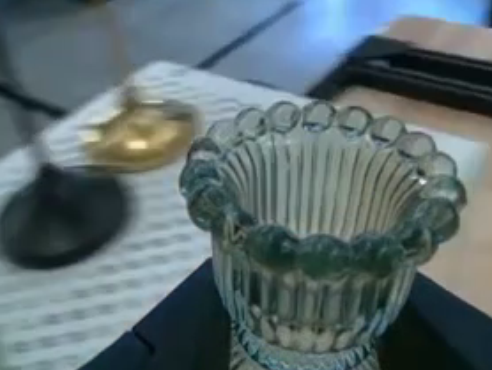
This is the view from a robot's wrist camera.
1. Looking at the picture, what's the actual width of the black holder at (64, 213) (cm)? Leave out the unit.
6.1
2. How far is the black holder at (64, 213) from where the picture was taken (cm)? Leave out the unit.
27.0
